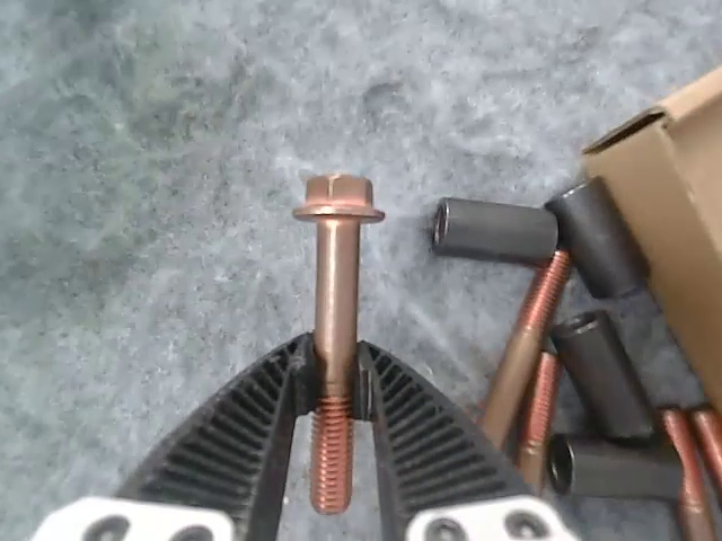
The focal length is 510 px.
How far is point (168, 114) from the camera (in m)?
0.167
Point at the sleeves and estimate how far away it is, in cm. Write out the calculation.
Position in the image: (494, 231)
Edges: (432, 225), (558, 239)
Size in the image = √((558 - 432)² + (239 - 225)²) = 127 px
Real size ≈ 4.0 cm
Depth = focal length × real size / size in the image = 510 × 4.0 / 127 = 16.1 cm
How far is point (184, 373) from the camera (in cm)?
16.0
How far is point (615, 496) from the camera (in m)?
0.151
